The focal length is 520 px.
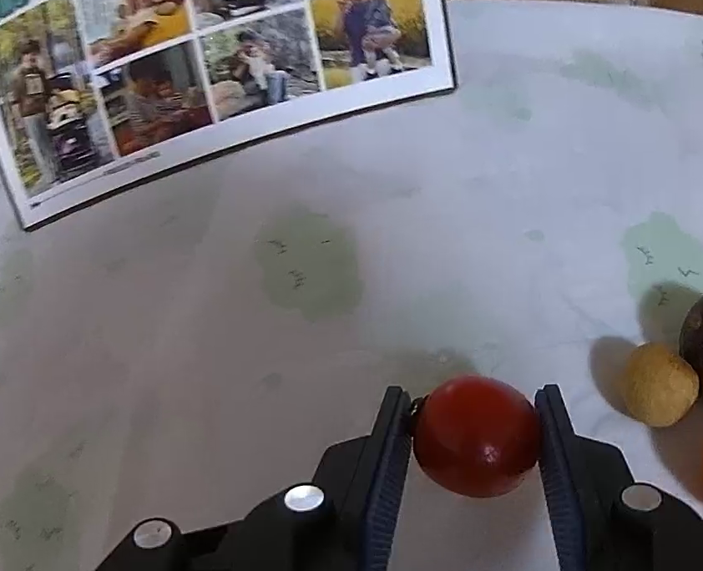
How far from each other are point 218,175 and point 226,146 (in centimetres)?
2.4

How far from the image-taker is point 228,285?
8.70 inches

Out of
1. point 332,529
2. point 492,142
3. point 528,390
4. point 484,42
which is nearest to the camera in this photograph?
point 332,529

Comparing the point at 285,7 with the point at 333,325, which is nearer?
the point at 333,325

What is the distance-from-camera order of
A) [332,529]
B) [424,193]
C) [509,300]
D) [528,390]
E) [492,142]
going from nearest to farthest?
[332,529] < [528,390] < [509,300] < [424,193] < [492,142]

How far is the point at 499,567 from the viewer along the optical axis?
0.415 feet

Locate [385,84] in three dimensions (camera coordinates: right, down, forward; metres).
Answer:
(0.017, -0.121, 0.295)

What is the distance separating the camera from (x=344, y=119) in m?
0.300

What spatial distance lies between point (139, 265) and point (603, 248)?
8.59 inches

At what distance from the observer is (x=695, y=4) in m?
0.464

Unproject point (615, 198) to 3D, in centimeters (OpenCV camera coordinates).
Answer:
(12.3, -4.2, 21.7)

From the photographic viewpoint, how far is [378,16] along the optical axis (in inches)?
10.81

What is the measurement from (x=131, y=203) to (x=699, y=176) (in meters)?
0.317

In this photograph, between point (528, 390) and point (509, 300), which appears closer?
point (528, 390)

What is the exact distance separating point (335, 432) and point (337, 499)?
8.6cm

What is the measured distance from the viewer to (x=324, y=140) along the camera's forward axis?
28.7 cm

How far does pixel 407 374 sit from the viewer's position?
0.177 m

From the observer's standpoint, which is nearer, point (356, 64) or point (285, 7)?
point (285, 7)

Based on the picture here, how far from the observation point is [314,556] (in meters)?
0.072

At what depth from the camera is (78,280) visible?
244 millimetres

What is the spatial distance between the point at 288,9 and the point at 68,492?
0.860 feet

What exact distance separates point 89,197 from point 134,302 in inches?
4.21

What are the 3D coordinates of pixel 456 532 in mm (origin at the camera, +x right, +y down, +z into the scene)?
(27, 73, 136)
